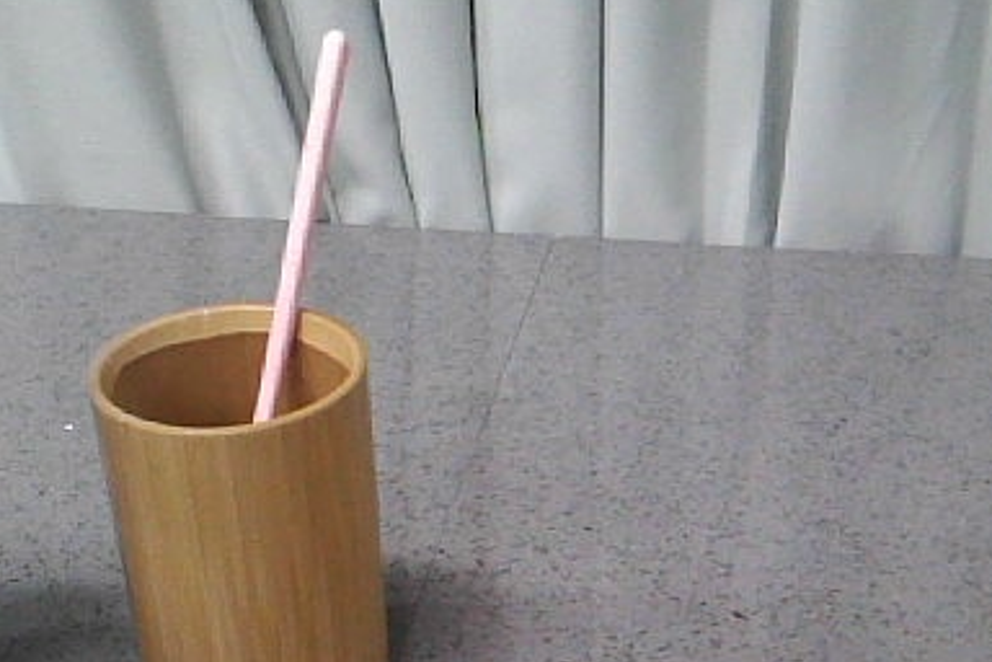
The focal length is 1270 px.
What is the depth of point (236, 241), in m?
0.79
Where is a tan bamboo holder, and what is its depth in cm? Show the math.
Pixel: (246, 518)
Endpoints: (122, 547), (377, 526)
Apparent size = √((377 − 122)² + (547 − 526)²) = 256 px
Physical size ≈ 7.6 cm
Distance = focal length × physical size ÷ apparent size = 1270 × 7.6 ÷ 256 = 37.7 cm
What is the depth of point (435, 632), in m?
0.47
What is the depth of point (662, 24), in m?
0.74
